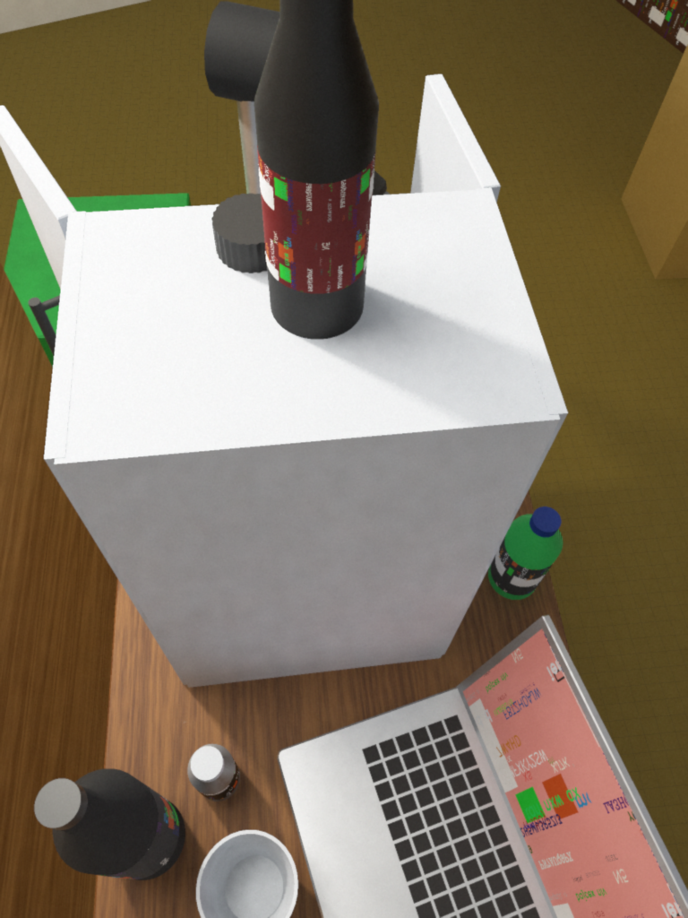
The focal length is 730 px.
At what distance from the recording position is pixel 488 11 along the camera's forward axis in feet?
10.397

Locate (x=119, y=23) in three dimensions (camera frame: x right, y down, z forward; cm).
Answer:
(-92.9, -180.0, 303.1)

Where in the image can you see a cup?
(247, 879)

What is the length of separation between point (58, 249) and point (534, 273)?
2.009m

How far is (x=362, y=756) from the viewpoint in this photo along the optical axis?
77.9 cm

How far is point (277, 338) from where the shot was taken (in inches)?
17.87

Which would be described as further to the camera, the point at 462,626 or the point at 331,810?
the point at 462,626

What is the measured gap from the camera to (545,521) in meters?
0.768

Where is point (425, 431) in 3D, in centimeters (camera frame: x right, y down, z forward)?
(4.7, -1.6, 42.2)

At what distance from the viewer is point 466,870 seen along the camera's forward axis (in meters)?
0.726

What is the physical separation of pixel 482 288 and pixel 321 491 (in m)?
0.170

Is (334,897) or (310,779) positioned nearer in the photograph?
(334,897)

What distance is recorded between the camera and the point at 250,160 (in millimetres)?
691

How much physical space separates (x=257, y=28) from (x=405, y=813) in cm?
74.1

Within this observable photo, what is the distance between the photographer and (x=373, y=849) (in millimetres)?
734

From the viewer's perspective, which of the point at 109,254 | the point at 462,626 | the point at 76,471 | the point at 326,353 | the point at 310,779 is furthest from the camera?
the point at 462,626

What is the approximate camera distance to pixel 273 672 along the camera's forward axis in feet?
2.670

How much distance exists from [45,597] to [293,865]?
66.8 centimetres
